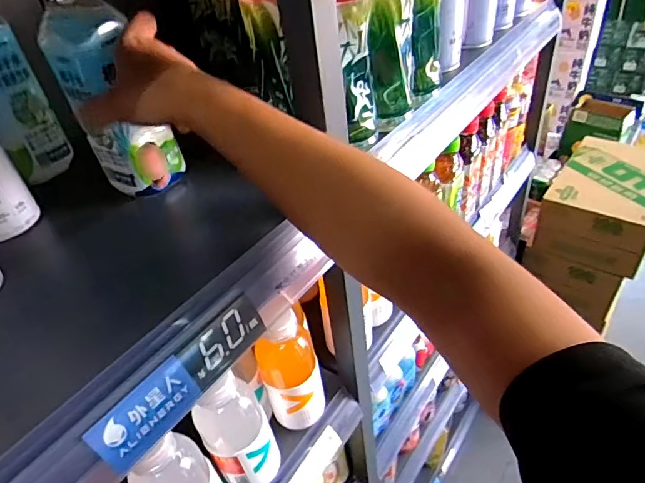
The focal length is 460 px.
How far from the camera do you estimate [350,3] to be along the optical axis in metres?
0.408

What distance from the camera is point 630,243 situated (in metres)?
0.989

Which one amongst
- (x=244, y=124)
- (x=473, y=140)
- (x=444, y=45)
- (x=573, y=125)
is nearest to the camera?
(x=244, y=124)

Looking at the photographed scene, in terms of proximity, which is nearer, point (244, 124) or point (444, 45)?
point (244, 124)

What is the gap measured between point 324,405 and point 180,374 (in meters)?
0.299

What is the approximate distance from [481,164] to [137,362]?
2.186ft

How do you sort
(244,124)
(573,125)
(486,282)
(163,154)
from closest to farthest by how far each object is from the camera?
(486,282) → (244,124) → (163,154) → (573,125)

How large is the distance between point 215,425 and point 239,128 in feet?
0.939

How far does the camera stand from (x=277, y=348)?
48.9cm

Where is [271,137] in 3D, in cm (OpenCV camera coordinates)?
(-3.4, -7.1, 32.1)

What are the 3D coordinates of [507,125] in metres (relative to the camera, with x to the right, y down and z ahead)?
(0.351, -0.219, 0.858)

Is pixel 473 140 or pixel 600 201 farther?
pixel 600 201

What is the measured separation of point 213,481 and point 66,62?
1.308 ft

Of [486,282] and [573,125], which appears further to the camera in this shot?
[573,125]

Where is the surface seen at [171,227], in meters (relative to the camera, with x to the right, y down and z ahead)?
(-0.160, -0.014, 0.500)

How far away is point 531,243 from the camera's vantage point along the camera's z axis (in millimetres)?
1245

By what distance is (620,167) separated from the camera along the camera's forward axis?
3.801 ft

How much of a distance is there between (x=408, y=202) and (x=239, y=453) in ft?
1.046

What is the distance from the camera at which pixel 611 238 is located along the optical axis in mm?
1021

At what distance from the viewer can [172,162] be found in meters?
0.476

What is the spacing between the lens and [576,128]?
1604 millimetres

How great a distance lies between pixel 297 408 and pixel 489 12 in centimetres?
63.6

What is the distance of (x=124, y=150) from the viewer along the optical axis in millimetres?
433
